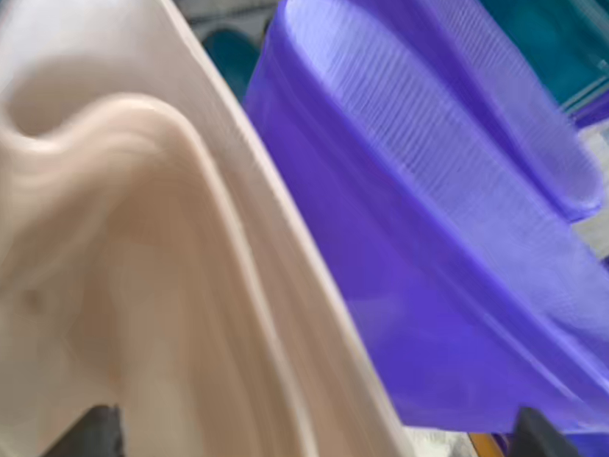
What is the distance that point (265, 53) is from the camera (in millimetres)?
155

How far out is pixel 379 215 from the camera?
155mm

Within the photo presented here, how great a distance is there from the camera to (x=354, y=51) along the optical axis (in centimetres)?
14.6

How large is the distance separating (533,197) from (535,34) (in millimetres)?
189

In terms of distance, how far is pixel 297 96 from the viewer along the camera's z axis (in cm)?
14.9

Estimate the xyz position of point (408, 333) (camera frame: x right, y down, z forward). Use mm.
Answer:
(38, 34, 184)

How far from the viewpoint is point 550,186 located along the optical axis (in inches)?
6.71

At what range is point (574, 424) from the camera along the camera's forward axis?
0.577ft

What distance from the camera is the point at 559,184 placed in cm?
17.5

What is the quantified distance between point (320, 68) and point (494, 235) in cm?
7.1

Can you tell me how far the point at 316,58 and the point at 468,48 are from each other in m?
0.08

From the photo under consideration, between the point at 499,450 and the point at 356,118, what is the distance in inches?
14.96

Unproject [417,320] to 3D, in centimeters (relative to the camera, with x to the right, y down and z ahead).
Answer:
(3.9, 2.9, 17.6)

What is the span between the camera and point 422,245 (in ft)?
0.50

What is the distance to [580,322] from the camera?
0.15 m

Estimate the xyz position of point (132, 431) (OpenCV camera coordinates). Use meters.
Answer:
(-0.057, 0.062, 0.178)
